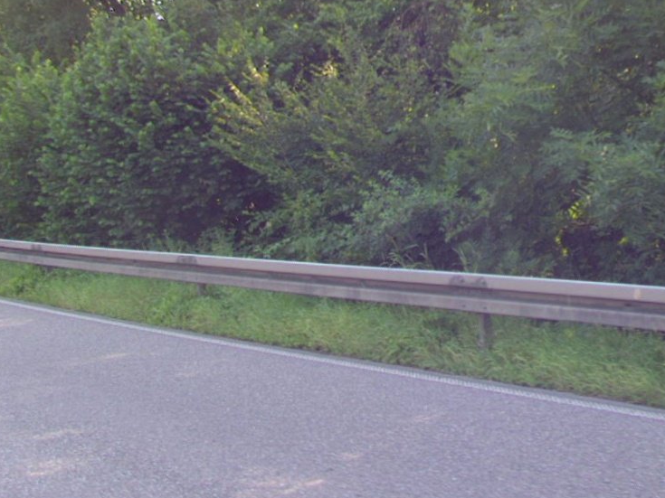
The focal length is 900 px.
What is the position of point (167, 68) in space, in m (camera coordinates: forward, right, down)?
(14.46, -2.62, -2.81)

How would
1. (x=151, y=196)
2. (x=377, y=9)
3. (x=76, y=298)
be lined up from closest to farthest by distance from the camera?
(x=76, y=298)
(x=151, y=196)
(x=377, y=9)

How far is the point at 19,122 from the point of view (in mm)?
17597

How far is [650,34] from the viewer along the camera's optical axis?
8.20 metres

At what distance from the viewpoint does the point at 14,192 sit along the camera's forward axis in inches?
704

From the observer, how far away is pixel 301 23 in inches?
748

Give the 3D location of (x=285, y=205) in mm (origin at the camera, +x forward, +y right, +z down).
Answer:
(12444, -630, -593)

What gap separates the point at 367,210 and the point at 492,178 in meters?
1.78

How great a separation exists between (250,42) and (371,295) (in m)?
8.84

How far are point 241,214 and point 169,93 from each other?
2.28m

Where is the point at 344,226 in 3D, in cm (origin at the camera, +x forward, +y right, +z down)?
(1237, 17, -30)

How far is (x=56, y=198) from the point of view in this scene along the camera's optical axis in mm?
15659

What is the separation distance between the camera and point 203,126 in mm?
14972

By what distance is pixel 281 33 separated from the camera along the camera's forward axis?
17431mm

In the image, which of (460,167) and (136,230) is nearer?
(460,167)

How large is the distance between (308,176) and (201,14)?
495 cm

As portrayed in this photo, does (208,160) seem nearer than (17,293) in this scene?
No

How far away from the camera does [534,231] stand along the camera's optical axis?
10.0 meters

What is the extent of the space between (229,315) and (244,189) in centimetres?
497

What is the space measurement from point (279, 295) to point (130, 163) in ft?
21.0

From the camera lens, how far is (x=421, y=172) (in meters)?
11.7

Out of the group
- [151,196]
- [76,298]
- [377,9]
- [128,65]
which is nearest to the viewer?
[76,298]
